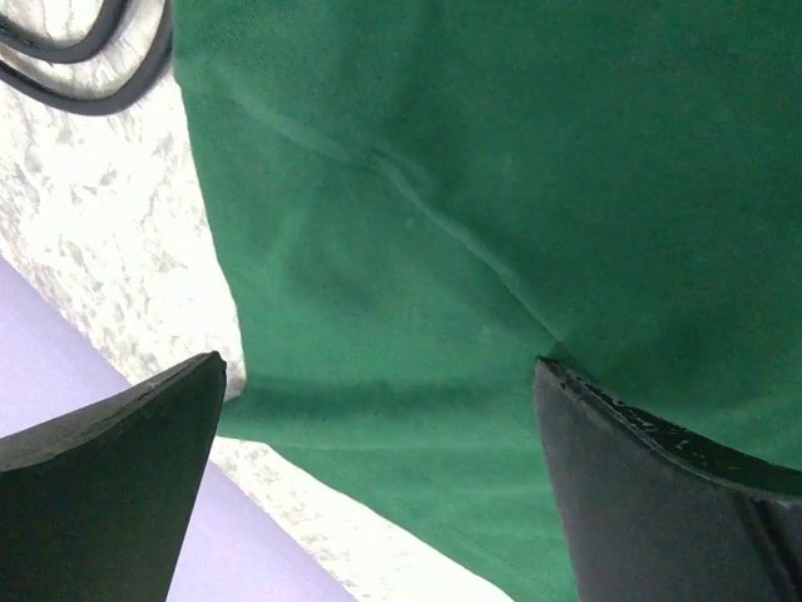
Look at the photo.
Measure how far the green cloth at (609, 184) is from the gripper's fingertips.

0.076 m

